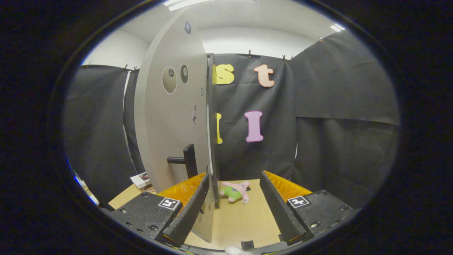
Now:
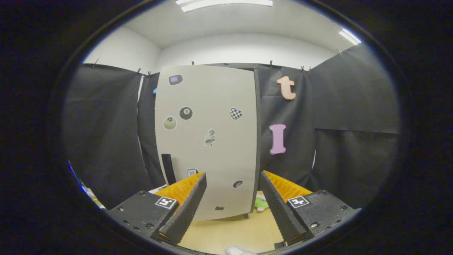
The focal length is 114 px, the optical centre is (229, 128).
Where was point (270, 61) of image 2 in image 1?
[249, 50]
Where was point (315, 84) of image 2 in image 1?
[297, 72]
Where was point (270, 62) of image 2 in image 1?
[249, 52]
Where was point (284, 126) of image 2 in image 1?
[260, 113]
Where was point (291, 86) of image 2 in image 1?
[270, 74]
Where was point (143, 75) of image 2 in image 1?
[129, 71]
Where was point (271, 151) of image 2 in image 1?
[248, 139]
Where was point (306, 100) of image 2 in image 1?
[287, 88]
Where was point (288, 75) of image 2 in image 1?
[267, 64]
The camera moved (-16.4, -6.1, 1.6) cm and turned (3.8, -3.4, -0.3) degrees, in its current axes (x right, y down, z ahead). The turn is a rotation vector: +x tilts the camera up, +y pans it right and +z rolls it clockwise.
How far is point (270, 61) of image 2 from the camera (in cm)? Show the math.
In image 1: (249, 50)
Lens distortion: too large to triangulate
Depth ≈ 95.5 cm
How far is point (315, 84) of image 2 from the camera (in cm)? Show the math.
In image 1: (297, 72)
Lens distortion: too large to triangulate
Depth ≈ 82.8 cm
